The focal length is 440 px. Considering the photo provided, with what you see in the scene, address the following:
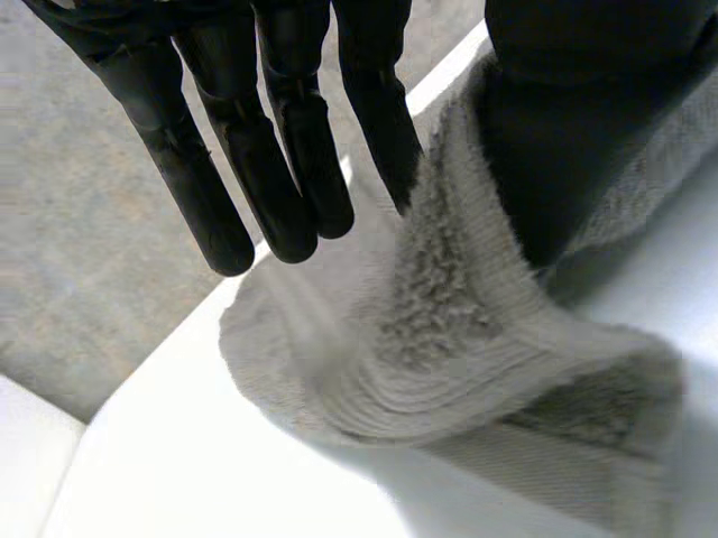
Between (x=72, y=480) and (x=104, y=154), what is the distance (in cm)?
37.4

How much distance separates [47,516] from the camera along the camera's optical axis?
16.56 inches

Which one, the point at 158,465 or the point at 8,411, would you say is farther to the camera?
the point at 8,411

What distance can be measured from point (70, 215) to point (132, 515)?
1.284 ft

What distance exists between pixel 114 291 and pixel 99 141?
191mm

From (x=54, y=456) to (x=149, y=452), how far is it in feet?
0.71

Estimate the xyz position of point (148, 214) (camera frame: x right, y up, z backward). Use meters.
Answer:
(-0.276, 0.076, -0.572)

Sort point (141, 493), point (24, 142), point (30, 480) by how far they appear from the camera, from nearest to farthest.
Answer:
point (141, 493), point (30, 480), point (24, 142)

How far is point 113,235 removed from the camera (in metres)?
0.56

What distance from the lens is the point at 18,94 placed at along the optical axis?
19.70 inches

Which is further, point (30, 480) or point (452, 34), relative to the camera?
point (452, 34)

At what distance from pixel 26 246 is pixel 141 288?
13.8 cm

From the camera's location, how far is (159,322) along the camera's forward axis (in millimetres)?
602

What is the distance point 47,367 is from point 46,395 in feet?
0.13

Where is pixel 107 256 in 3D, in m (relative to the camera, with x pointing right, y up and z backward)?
(-0.326, 0.021, -0.564)

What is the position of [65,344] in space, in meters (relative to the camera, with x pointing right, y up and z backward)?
(-0.382, -0.094, -0.567)

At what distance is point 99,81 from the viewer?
525 millimetres

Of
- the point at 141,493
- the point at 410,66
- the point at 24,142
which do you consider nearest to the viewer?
the point at 141,493

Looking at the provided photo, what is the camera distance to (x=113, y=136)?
541mm

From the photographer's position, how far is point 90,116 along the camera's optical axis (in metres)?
0.53

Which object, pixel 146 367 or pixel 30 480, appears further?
pixel 146 367

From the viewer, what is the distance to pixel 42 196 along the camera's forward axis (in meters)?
0.53

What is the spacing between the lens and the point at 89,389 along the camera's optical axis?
588mm
